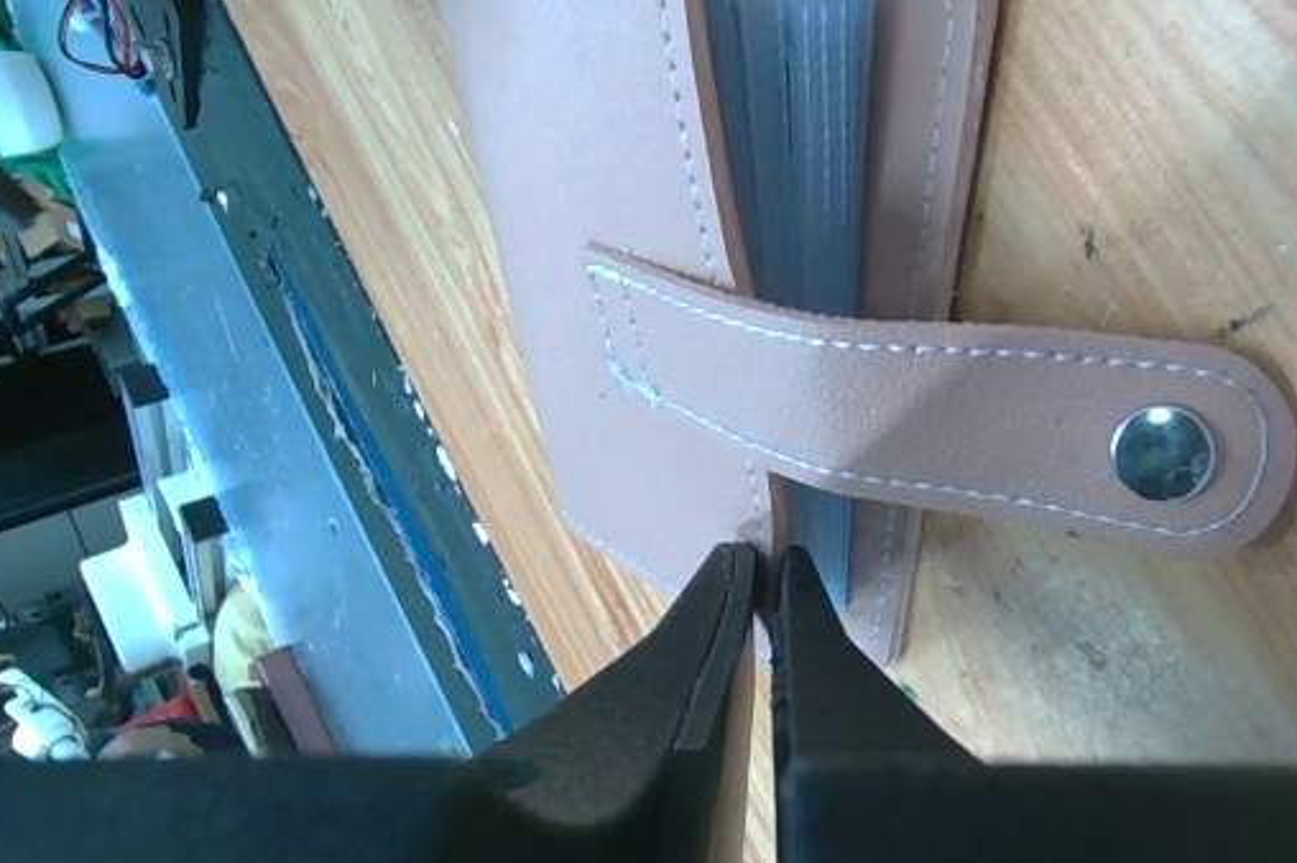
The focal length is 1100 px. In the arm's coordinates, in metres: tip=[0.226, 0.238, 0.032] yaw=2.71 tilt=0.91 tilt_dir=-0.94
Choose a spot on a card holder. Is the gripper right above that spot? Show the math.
Card holder: pixel (711, 391)
Where the gripper would land: (870, 516)
Error right in the picture ≈ 0.002 m
Error up in the picture ≈ 0.029 m
Picture right, in the arm's axes = (cos(yaw), sin(yaw)) = (cos(2.71), sin(2.71)) = (-0.908, 0.418)
Picture up, in the arm's axes = (-sin(yaw), cos(yaw)) = (-0.418, -0.908)
Move = error right × picture right + error up × picture up = 0.002 × (-0.908, 0.418) + 0.029 × (-0.418, -0.908) = (-0.014, -0.025) m
Goal = tip + move = (0.226, 0.238) + (-0.014, -0.025) = (0.212, 0.213) m
Distance to move = √((-0.014)² + (-0.025)²) = 0.029 m
Lined up (within 0.02 m)? 0.029 ≥ 0.02, so no
